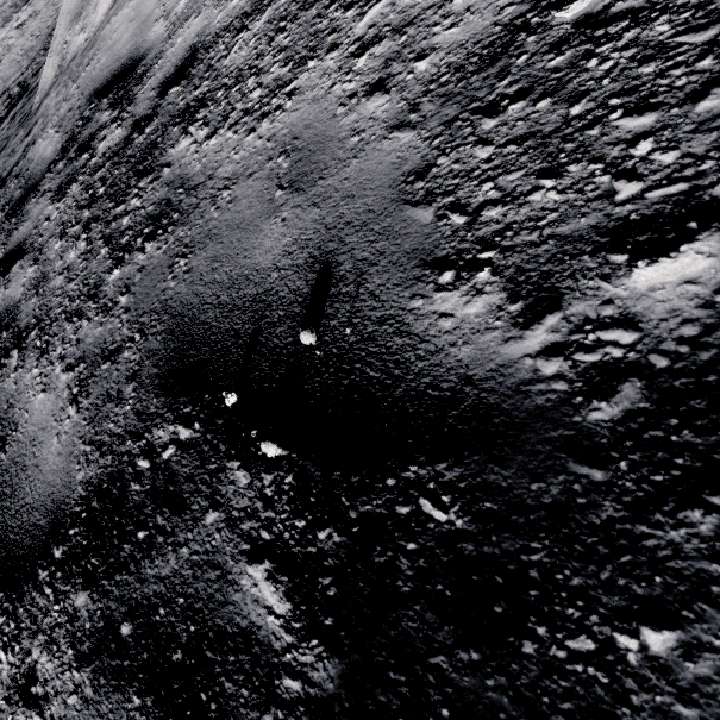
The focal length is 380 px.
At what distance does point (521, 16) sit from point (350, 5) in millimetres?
926

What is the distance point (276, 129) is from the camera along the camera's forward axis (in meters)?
1.73

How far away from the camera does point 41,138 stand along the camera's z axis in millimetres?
4583

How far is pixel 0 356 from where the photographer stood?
8.51ft

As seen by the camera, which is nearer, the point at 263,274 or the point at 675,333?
the point at 675,333

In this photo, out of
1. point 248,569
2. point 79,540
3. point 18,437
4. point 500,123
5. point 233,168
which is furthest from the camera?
point 18,437

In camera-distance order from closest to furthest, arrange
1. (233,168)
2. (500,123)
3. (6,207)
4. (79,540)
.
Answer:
(500,123) < (79,540) < (233,168) < (6,207)

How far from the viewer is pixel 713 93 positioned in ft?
2.67

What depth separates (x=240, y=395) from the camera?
3.99 ft

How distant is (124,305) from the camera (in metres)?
1.88

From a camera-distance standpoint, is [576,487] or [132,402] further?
[132,402]

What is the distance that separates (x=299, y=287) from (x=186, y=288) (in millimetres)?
665

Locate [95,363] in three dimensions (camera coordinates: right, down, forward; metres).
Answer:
(-1.28, 0.02, 1.82)

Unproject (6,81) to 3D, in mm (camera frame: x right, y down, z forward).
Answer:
(-22811, -17936, 24562)

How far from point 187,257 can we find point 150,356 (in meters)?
0.48

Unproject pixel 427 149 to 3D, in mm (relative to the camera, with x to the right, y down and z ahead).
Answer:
(208, -646, 1186)

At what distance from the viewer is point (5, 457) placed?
1966 mm

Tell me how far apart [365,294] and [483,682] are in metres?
0.89

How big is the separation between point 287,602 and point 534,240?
102 cm

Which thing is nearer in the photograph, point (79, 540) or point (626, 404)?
point (626, 404)

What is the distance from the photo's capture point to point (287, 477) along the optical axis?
1007 mm

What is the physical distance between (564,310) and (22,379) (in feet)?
9.33

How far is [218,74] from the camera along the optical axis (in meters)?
2.27
